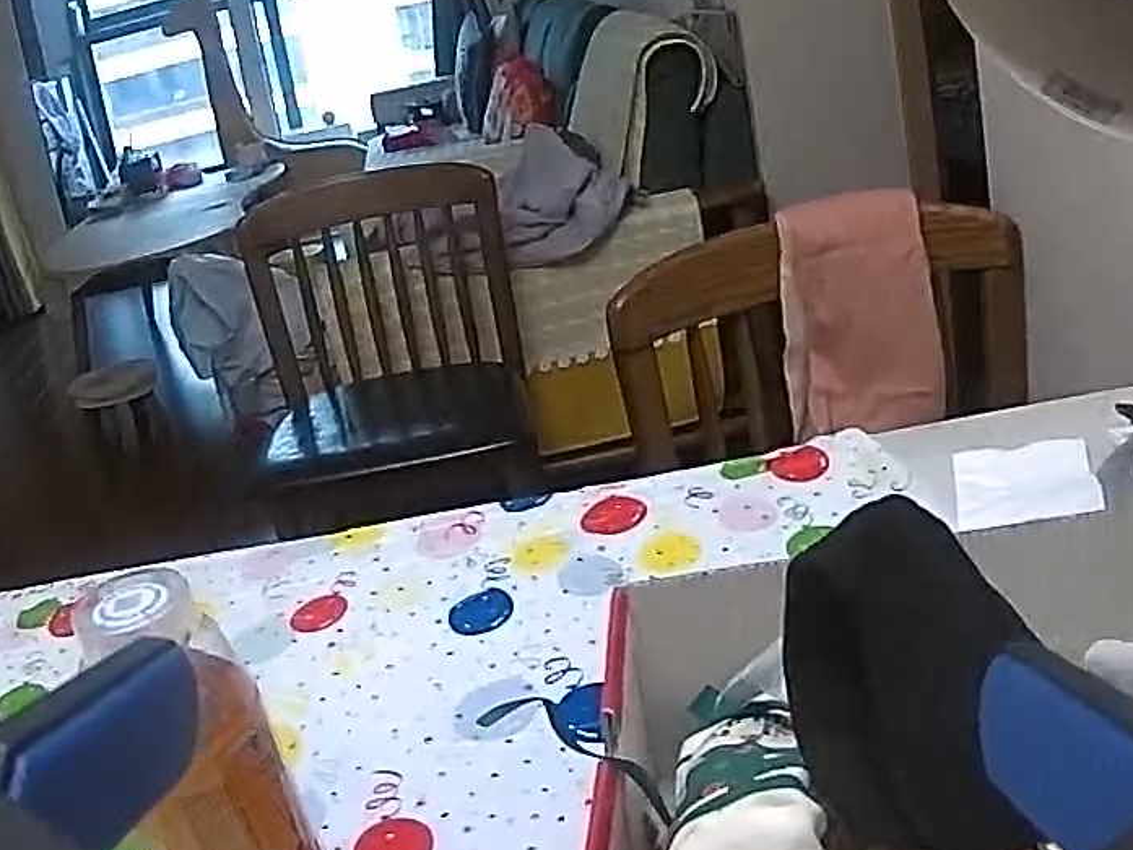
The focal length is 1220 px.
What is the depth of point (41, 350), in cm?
422.7
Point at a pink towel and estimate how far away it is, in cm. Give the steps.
Pixel: (860, 314)
Edges: (783, 319), (934, 304)
Size in pixels = sqrt((934 - 783)^2 + (319 - 304)^2) = 152 px
Actual size ≈ 15.5 cm
Distance = focal length * actual size / size in pixels = 1220 * 15.5 / 152 = 124.4 cm
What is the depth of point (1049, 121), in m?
1.085
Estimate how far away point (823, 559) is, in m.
0.348
